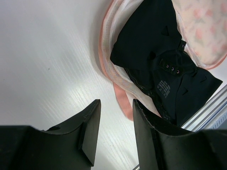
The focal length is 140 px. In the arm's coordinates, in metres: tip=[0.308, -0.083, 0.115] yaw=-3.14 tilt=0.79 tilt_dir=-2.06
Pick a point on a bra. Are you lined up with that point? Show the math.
Bra: at (159, 60)
Where the gripper would land if lowered straight down: (88, 85)
Error right in the image ≈ 0.128 m
Error up in the image ≈ 0.042 m
Image right, in the arm's axes = (cos(yaw), sin(yaw)) = (cos(-3.14), sin(-3.14)) = (-1.000, -0.002)
Image up, in the arm's axes = (-sin(yaw), cos(yaw)) = (0.002, -1.000)
Move = error right · image right + error up · image up = 0.128 · (-1.000, -0.002) + 0.042 · (0.002, -1.000) = (-0.128, -0.042) m
Goal = tip + move = (0.308, -0.083) + (-0.128, -0.042) = (0.180, -0.125) m
Length of the move = √((-0.128)² + (-0.042)²) = 0.135 m
Lined up (within 0.02 m)? 0.135 ≥ 0.02, so no
